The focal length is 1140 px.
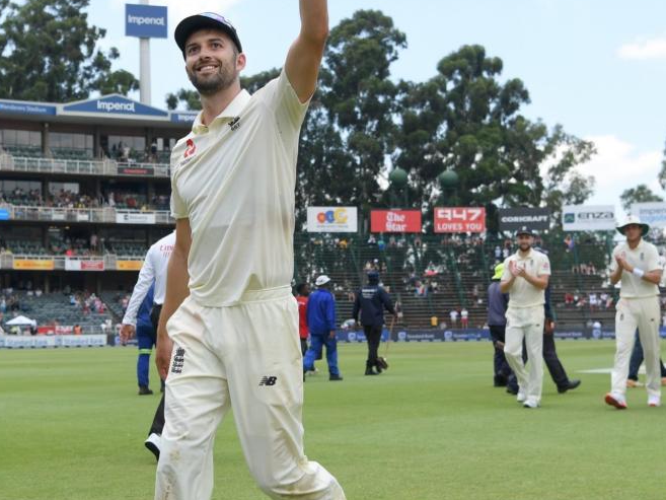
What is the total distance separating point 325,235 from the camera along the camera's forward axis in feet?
219

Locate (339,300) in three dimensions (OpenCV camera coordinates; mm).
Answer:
(308, 2630, 59361)

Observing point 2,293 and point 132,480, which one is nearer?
point 132,480

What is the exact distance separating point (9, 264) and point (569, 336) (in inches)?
1173

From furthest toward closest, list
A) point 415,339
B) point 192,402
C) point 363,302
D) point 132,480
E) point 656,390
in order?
point 415,339 > point 363,302 > point 656,390 > point 132,480 > point 192,402

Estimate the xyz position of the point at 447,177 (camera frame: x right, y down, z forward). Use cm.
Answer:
(677, -426, 6789)

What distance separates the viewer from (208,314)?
4634 millimetres

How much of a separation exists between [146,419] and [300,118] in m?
9.24

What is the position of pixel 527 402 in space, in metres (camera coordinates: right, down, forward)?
(2.48, 1.94, 14.67)

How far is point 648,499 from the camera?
23.9 feet

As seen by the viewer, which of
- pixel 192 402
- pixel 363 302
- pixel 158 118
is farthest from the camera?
pixel 158 118

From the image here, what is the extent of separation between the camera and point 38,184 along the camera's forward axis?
6682cm

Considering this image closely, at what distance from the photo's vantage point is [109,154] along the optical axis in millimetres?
68824

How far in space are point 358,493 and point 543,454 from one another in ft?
8.25

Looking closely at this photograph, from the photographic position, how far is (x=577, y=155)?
79860 millimetres

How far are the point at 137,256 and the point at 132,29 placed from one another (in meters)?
13.9

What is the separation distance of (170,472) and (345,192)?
72695 millimetres

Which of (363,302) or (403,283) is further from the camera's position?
(403,283)

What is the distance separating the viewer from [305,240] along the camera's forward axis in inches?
2603

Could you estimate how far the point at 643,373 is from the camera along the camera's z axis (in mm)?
20182

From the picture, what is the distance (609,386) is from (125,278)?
52.0 m

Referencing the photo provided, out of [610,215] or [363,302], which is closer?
[363,302]

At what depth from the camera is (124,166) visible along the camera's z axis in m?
66.9
